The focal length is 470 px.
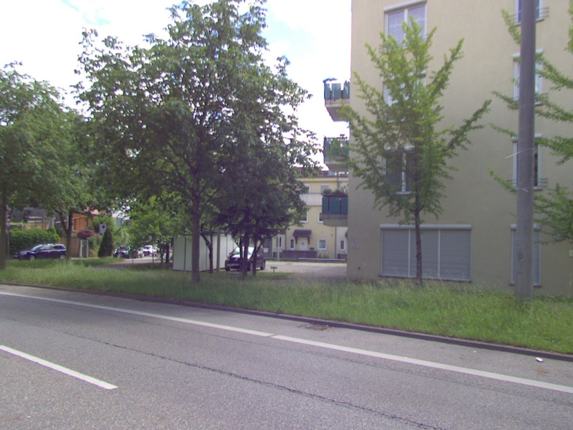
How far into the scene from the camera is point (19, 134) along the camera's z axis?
17940 mm

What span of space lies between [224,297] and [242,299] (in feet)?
2.06

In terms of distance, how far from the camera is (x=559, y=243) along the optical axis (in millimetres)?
15728

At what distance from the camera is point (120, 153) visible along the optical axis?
49.2ft

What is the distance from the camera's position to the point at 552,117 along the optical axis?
1311cm

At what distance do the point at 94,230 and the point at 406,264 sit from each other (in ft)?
139

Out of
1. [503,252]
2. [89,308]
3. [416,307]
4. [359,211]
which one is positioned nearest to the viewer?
[416,307]

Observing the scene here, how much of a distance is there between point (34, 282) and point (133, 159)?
18.9ft

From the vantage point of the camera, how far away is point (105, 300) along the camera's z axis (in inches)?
494

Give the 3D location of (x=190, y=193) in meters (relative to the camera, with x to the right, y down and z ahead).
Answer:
(-2.92, -0.63, 14.26)

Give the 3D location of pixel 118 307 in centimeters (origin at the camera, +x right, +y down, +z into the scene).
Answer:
(-407, 216, 1123)

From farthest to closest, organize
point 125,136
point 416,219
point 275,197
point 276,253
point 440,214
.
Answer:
point 276,253
point 440,214
point 416,219
point 125,136
point 275,197

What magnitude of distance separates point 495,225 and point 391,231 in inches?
155

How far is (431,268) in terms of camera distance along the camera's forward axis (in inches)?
715

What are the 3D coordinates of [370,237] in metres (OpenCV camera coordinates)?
(3.50, 0.93, 19.47)

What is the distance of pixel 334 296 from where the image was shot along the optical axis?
35.7 feet

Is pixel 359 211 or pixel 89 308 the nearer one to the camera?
pixel 89 308

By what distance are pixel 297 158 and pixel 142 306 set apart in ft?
17.3

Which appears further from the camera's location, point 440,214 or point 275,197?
point 440,214

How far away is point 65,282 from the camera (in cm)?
1552

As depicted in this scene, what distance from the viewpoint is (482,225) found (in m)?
17.1

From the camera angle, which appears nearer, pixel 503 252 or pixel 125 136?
pixel 125 136

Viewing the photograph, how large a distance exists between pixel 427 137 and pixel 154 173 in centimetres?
872
